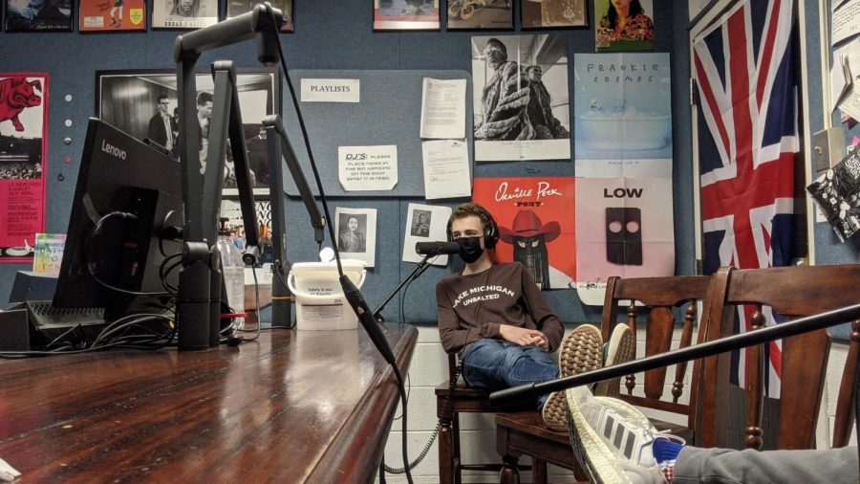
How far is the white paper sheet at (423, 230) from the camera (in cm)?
228.3
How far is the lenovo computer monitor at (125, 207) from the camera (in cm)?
94.0
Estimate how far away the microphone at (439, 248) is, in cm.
197.4
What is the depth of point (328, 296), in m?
1.26
